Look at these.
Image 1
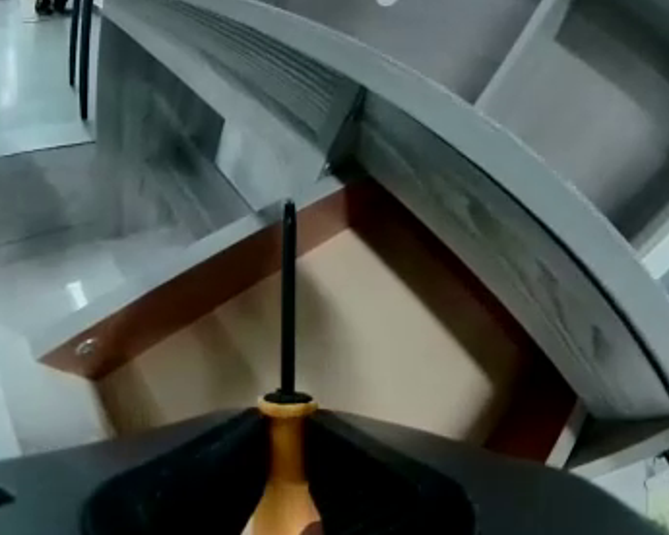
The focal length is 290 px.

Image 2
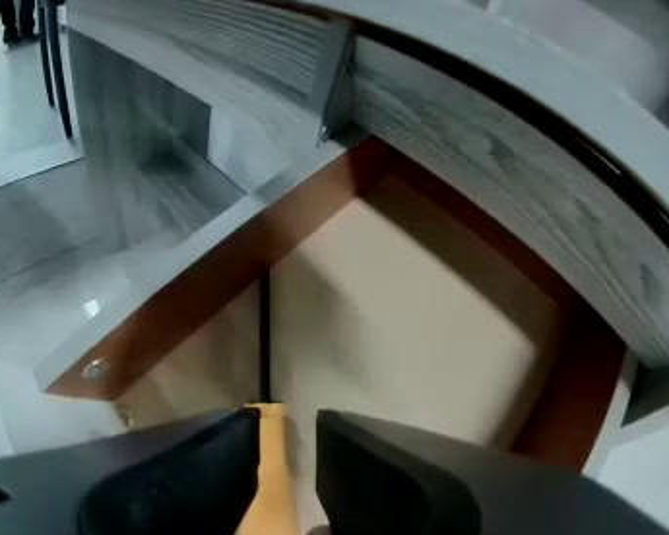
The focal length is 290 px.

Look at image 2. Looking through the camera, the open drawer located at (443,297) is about 7.0 inches away.
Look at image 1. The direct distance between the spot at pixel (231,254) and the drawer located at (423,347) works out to 5.3 inches.
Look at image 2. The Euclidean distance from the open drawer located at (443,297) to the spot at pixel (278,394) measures 4.4 inches.
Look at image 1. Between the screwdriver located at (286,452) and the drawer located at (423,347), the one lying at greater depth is the drawer.
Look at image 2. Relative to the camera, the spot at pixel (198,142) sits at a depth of 27.0 inches.
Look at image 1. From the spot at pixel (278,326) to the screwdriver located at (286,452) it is 3.4 inches.
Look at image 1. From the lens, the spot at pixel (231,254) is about 5.5 inches away.
